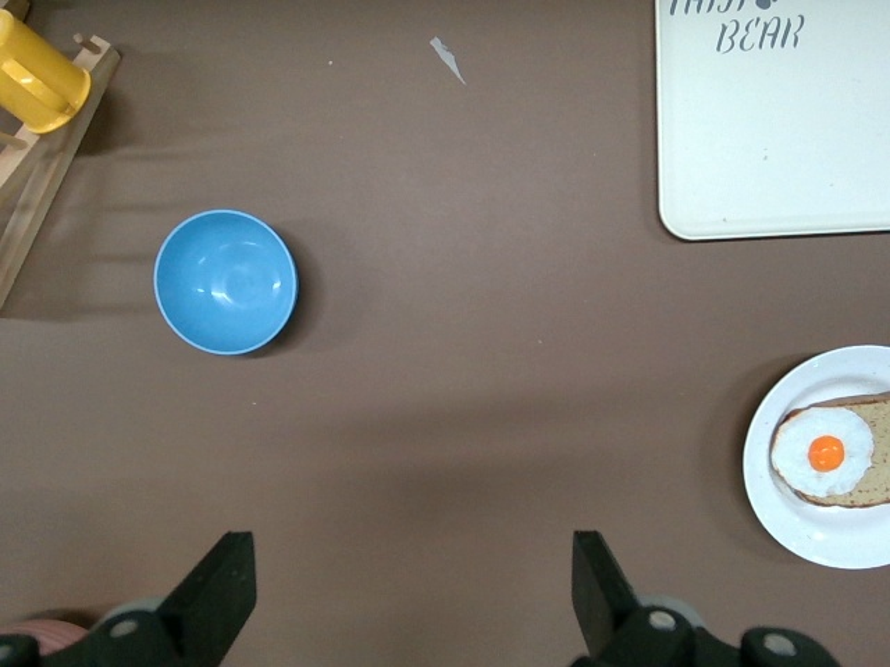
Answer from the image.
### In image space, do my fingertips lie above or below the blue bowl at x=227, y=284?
below

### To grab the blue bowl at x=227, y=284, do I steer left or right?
left

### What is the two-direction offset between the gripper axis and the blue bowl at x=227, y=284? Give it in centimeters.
21.4 to the left / 8.5 up

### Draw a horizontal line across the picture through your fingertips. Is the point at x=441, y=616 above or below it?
below

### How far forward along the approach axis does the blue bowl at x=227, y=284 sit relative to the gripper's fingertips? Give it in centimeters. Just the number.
38.5

